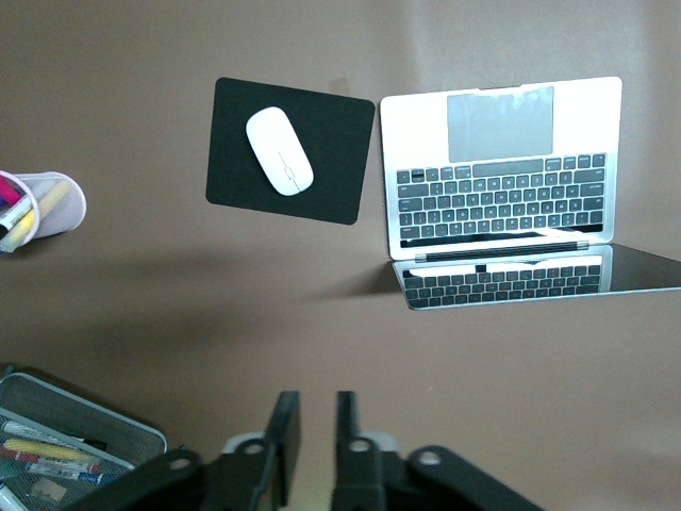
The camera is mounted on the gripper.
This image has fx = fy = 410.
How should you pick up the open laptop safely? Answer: I should close the lid gently first, then grip it firmly by the base and keep it level, without pressing on the screen.
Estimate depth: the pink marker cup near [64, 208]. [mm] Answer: 524
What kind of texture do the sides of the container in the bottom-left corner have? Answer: They have a fine mesh texture.
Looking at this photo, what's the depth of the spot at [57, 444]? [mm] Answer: 579
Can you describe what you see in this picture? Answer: From above, I see a brownish desk with an open silver laptop, a white mouse on a dark pad, a cup of markers, a mesh tray holding pens, and my black gripper at the bottom edge.
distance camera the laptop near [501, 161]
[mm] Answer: 535
